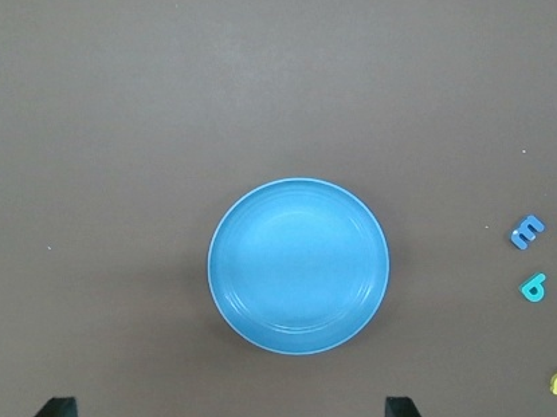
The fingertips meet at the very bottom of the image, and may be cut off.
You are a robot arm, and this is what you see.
What lateral offset separates the blue plate at (298, 259) from the gripper's fingertips? 2 inches to the right
How far in front of the end effector tip, along its axis, is the blue plate at (298, 259)? 16 inches
